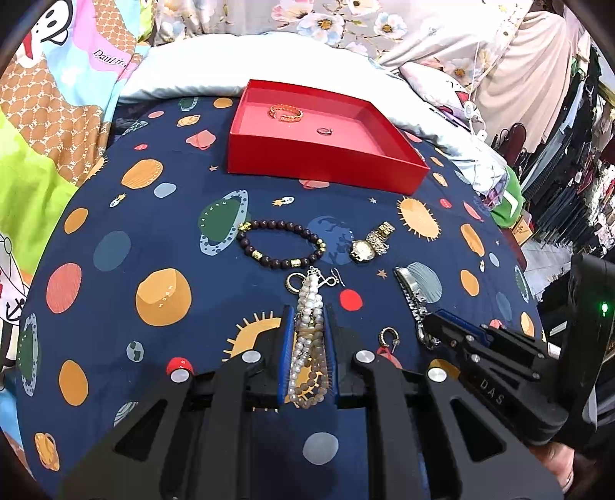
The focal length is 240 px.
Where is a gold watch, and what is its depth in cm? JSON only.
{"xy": [369, 244], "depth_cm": 22.1}
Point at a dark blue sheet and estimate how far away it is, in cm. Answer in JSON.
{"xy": [115, 269], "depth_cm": 14.5}
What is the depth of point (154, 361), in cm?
11.9
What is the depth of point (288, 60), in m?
0.559
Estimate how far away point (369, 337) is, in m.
0.171
